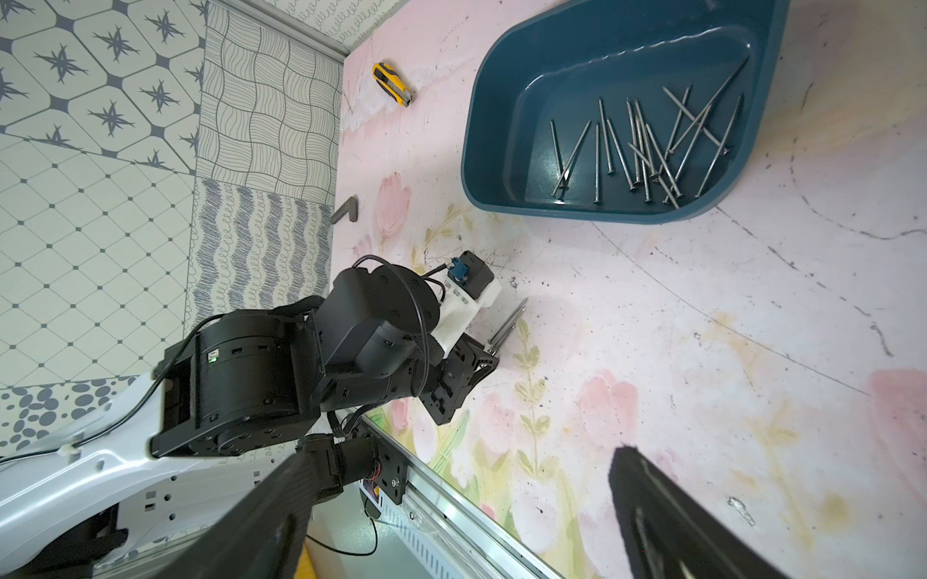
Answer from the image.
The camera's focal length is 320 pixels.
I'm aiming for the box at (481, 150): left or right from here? right
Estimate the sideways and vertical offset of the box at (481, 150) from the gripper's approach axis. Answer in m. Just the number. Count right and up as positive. (0.022, 0.049)
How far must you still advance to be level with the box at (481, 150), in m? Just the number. 0.325
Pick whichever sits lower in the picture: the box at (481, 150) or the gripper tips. the gripper tips
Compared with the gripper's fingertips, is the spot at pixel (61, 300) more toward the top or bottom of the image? top
